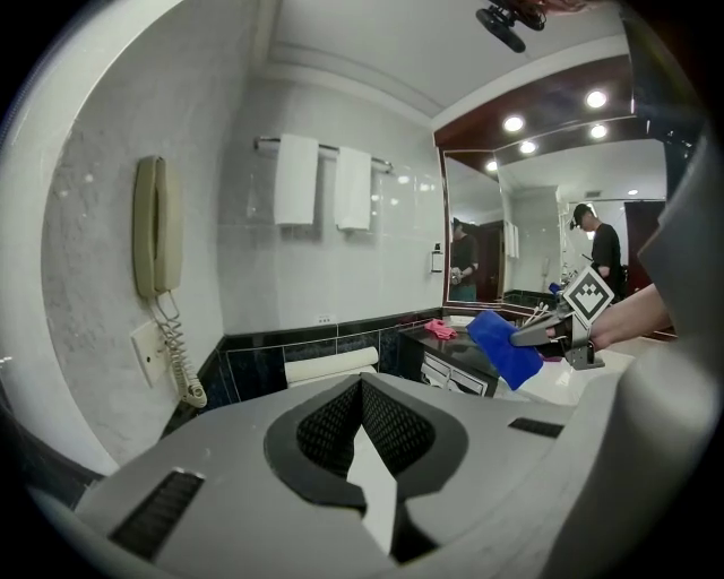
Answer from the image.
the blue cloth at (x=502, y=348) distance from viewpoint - 0.256 meters.
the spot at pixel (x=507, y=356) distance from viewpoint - 0.247 meters.
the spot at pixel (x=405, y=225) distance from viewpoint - 0.842 meters.
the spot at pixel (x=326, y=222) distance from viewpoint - 0.666 meters.
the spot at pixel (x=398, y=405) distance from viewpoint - 0.072 meters.
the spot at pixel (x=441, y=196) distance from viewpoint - 0.948 meters.
